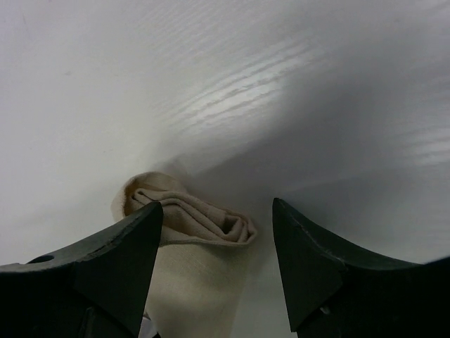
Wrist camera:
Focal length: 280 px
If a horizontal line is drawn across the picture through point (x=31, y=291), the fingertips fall above it.
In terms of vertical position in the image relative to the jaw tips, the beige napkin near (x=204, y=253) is further down.
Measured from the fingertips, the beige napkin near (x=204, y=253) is 0.025m away.
